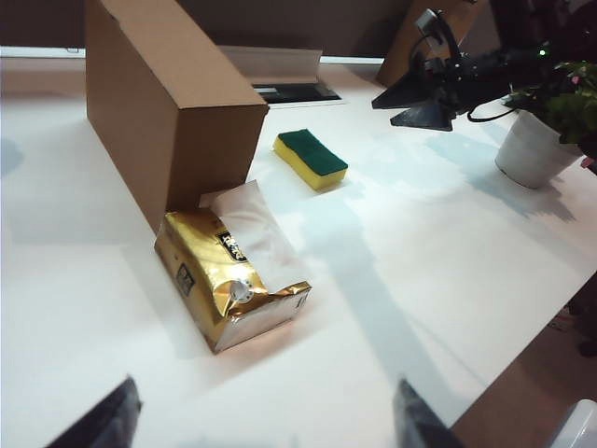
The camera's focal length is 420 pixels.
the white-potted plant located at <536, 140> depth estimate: 84.7 centimeters
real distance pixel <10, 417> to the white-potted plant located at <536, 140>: 91.7 centimeters
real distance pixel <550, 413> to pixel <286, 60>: 151.0 centimeters
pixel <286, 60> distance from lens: 85.1 centimeters
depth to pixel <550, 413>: 151.5 centimeters
